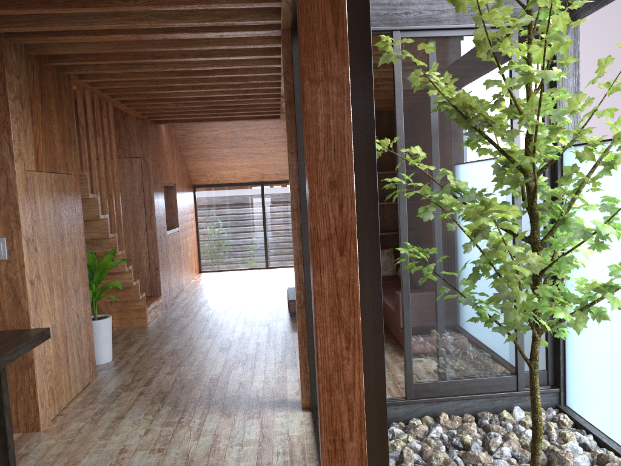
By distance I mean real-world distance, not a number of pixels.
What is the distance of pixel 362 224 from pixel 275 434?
7.07 feet

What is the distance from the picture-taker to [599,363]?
304cm

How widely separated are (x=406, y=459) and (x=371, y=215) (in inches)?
81.8

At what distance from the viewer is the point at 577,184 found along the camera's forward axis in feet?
7.58

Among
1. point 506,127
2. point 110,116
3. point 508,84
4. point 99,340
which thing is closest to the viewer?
point 508,84

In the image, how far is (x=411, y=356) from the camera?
3369 millimetres

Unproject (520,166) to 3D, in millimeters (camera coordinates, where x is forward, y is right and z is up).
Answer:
(2322, 870, 300)

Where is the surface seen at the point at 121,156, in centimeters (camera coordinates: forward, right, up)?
(637, -234, 94)

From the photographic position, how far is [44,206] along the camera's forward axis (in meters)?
3.43

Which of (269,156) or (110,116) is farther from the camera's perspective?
(269,156)

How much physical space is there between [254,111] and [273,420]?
3.96 metres

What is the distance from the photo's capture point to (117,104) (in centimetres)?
527

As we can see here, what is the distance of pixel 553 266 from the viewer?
2490mm

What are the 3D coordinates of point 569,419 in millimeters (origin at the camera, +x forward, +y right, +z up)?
(3248, 1513, -1108)

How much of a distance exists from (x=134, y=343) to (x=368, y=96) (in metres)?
4.52

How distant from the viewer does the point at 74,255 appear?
3876 millimetres

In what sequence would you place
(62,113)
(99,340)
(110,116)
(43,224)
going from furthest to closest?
(110,116) > (99,340) > (62,113) > (43,224)

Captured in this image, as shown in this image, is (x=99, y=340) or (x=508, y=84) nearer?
(x=508, y=84)

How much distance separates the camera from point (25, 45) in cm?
329

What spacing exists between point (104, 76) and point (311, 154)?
362 cm

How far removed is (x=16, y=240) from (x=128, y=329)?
2727mm

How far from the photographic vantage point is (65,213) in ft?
12.3

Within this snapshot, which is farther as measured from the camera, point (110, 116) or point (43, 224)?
point (110, 116)
